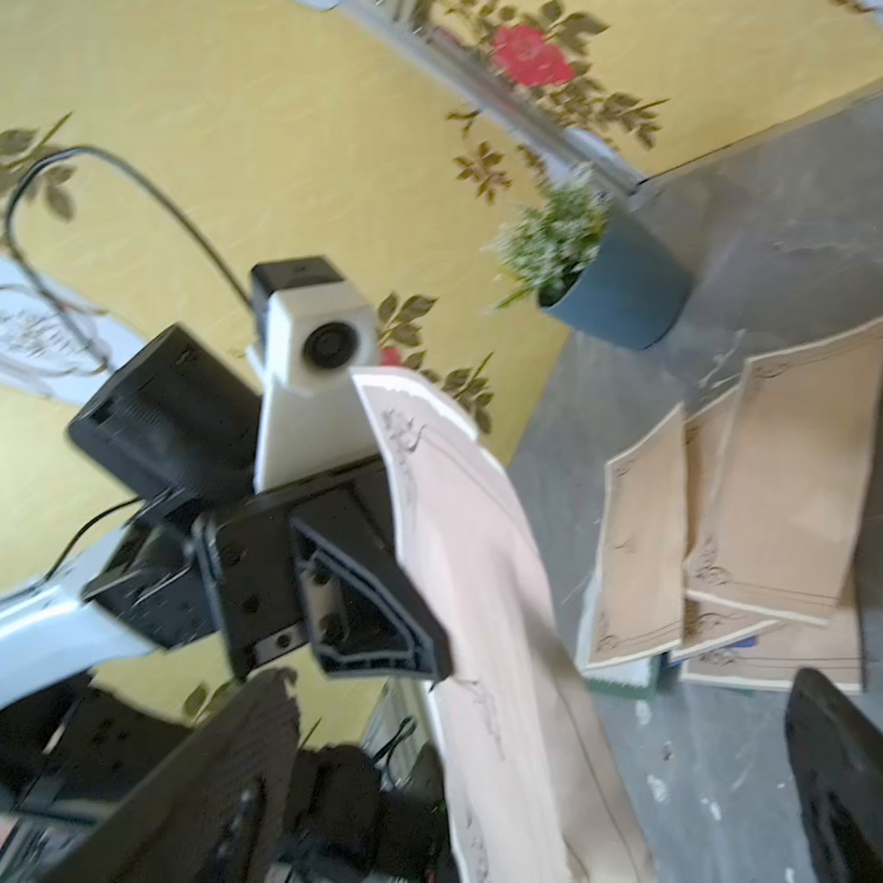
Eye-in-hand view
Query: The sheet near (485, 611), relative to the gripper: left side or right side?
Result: left
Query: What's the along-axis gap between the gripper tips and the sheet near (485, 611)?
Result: approx. 0.050 meters
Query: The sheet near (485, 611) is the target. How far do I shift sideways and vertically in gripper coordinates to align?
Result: 0.011 meters to the left / 0.036 meters down
